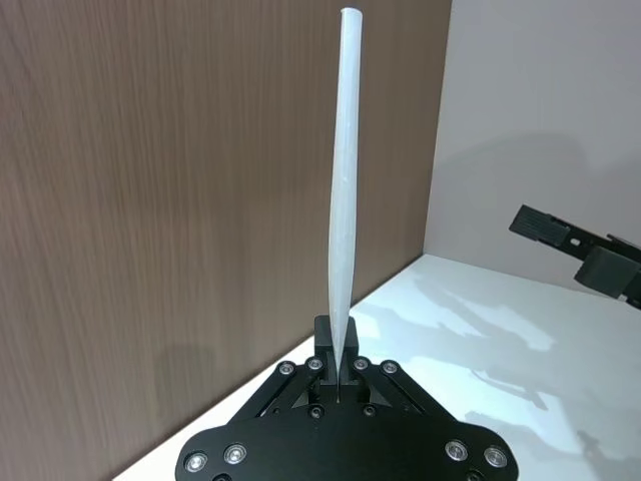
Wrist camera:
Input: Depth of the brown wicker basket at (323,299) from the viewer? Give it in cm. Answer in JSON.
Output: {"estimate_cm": null}
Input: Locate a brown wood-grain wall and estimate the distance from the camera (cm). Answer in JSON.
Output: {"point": [181, 201], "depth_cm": 31.4}
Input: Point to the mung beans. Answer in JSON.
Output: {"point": null}
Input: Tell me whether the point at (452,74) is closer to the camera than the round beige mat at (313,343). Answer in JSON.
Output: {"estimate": null}
